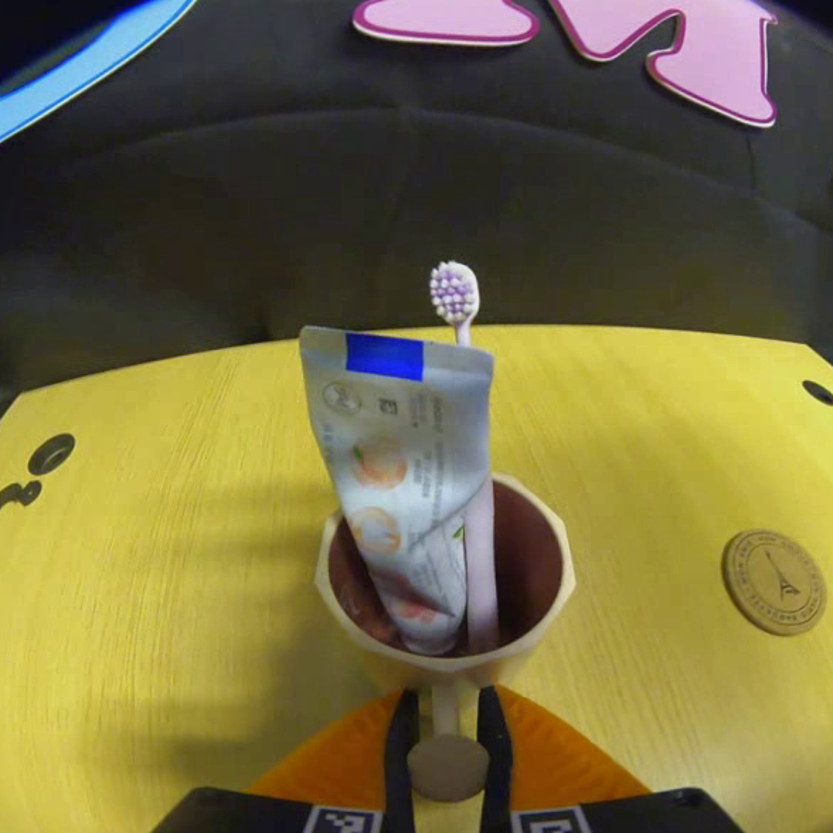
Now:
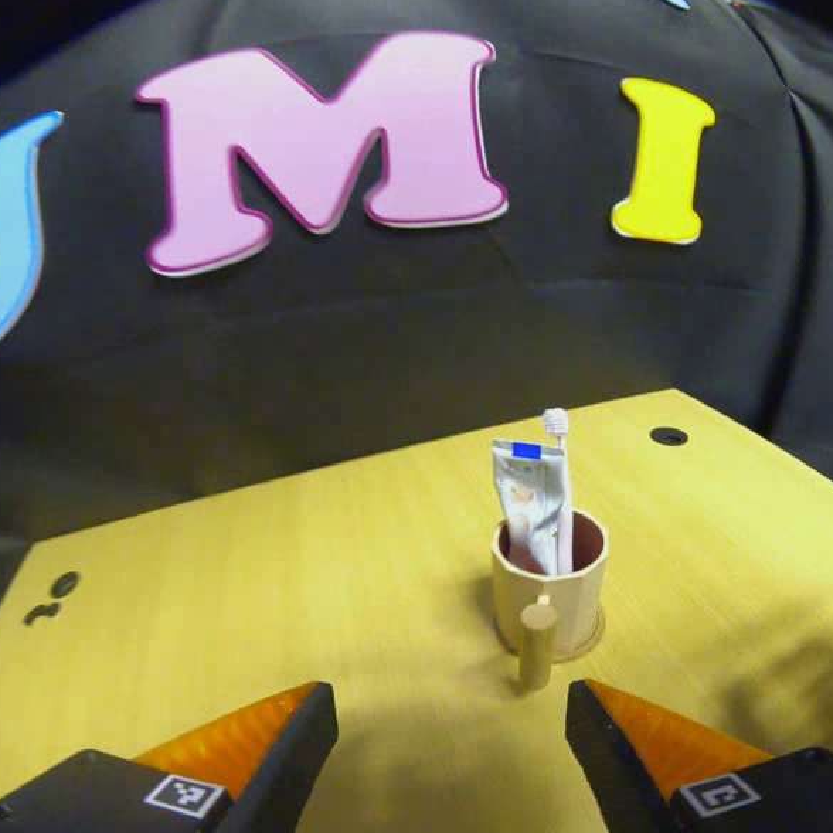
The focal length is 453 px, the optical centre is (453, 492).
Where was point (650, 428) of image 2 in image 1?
[803, 380]
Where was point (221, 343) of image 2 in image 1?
[413, 140]
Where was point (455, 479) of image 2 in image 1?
[641, 371]
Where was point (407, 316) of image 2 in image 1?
[640, 181]
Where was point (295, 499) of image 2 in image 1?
hidden
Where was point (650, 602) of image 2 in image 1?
out of view
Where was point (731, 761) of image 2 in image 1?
on the gripper
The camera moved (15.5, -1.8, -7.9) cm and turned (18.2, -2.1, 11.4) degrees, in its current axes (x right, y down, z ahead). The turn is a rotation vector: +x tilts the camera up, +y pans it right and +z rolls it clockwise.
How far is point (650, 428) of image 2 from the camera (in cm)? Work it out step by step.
Same point in image 1: (803, 380)
Lens distortion: too large to triangulate
Estimated depth ≈ 50.1 cm
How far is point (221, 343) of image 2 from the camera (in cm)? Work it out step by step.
Same point in image 1: (413, 140)
Lens distortion: too large to triangulate
Estimated depth ≈ 36.4 cm
